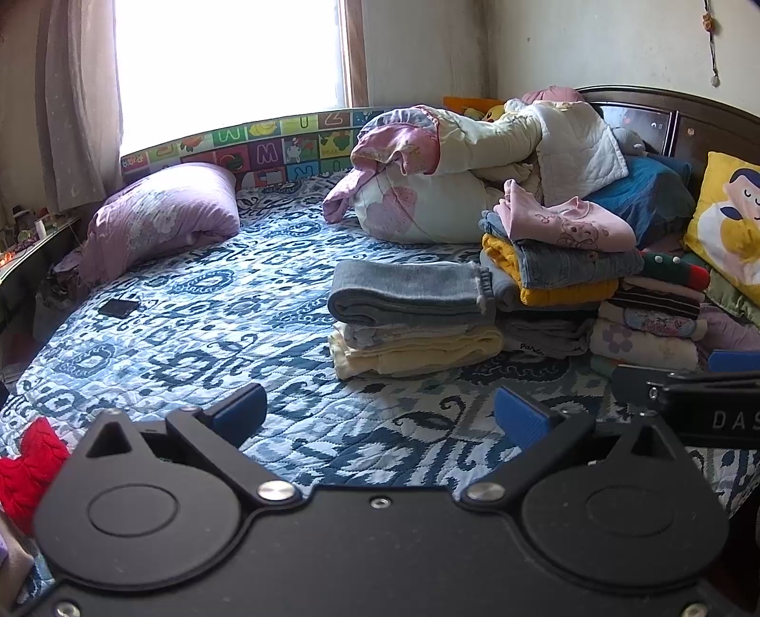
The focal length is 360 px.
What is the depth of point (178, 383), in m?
0.57
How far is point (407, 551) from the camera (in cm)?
4.4
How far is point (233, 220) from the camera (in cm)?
118.0
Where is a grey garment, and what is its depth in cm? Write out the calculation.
Location: (370, 292)
Edges: (330, 292), (492, 295)
Apparent size = √((492 − 330)² + (295 − 292)²) = 162 px
Physical size ≈ 24.5 cm
Depth = focal length × physical size ÷ apparent size = 360 × 24.5 ÷ 162 = 54.4 cm
